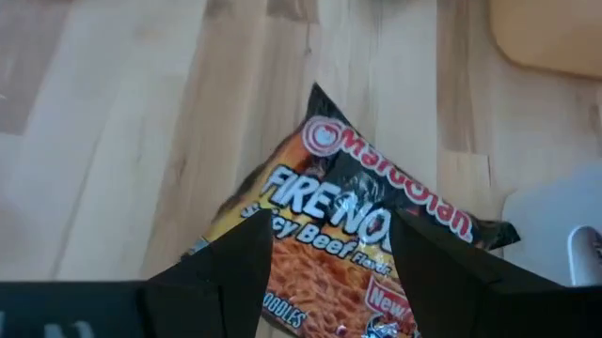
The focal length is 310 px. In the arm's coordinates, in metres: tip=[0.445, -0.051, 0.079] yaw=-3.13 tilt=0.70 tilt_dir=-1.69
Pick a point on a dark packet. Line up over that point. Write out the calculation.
Dark packet: pixel (353, 234)
Spot straight below the gripper: (319, 234)
Offset right in the image ≈ 0.015 m
Offset up in the image ≈ 0.000 m
Image right, in the arm's axes = (cos(yaw), sin(yaw)) = (cos(-3.13), sin(-3.13)) = (-1.000, -0.012)
Image up, in the arm's axes = (-sin(yaw), cos(yaw)) = (0.012, -1.000)
Move = offset right × image right + offset up × image up = 0.015 × (-1.000, -0.012) + 0.000 × (0.012, -1.000) = (-0.015, 0.000) m
Goal = tip + move = (0.445, -0.051) + (-0.015, 0.000) = (0.430, -0.051) m
Distance to move = √((-0.015)² + 0.000²) = 0.015 m
Lined up to begin with (within 0.02 m)? 0.015 < 0.02, so yes
